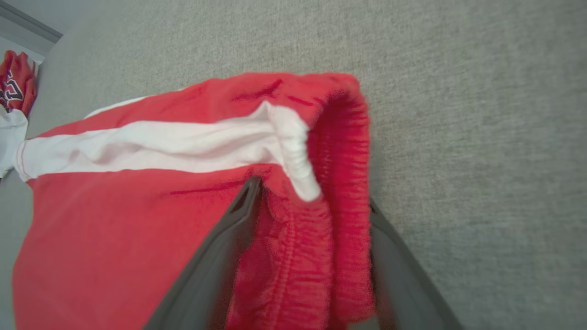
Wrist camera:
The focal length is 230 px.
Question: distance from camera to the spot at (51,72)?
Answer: 12.6 inches

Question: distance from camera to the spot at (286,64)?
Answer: 4.8 inches

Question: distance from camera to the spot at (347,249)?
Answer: 3.1 inches

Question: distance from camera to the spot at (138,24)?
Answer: 8.4 inches

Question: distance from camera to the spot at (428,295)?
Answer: 2.3 inches

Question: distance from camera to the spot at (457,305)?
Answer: 3.0 inches

